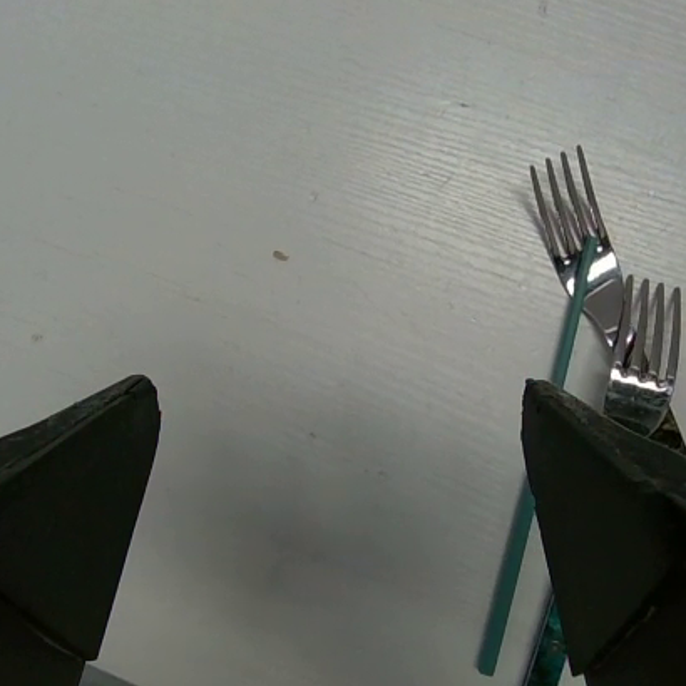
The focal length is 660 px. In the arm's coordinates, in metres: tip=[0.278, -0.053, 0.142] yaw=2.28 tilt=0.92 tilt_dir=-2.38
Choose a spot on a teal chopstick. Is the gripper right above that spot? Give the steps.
Teal chopstick: pixel (516, 541)
Going straight down, the gripper lands at: (373, 369)
Gap right in the image ≈ 0.059 m
Gap up in the image ≈ -0.072 m
Image right, in the arm's axes = (cos(yaw), sin(yaw)) = (cos(2.28), sin(2.28)) = (-0.651, 0.759)
Image up, in the arm's axes = (-sin(yaw), cos(yaw)) = (-0.759, -0.651)
Move = gap right * image right + gap up * image up = 0.059 * (-0.651, 0.759) + (-0.072) * (-0.759, -0.651) = (0.016, 0.092) m
New position = tip + move = (0.278, -0.053) + (0.016, 0.092) = (0.294, 0.039) m
Distance to move = sqrt(0.016^2 + 0.092^2) = 0.093 m
Lined up (within 0.02 m)? 0.093 >= 0.02, so no
